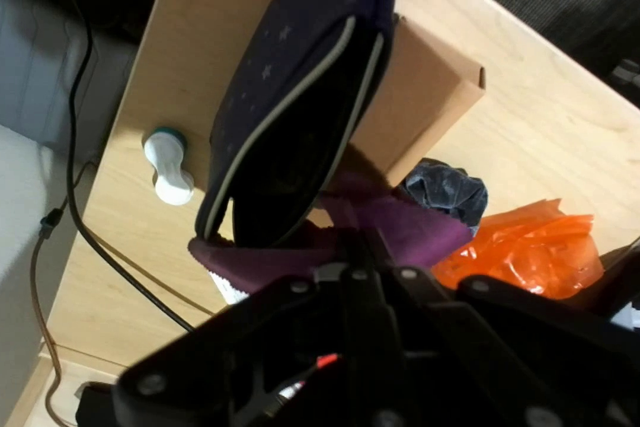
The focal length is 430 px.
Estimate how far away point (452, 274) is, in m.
0.38
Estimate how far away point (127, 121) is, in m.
0.33
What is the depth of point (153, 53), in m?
0.29
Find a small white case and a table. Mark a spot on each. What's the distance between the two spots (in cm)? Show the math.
Small white case: at (169, 166), depth ~ 33.6 cm
Table: at (553, 131), depth ~ 31.1 cm
Gap in the image plane ~ 28.2 cm
Depth gap = 33.6 - 31.1 = 2.5 cm
Straight-line distance = sqrt(gap in the image plane**2 + depth gap**2) = sqrt(28.2**2 + 2.5**2) = 28.3 cm
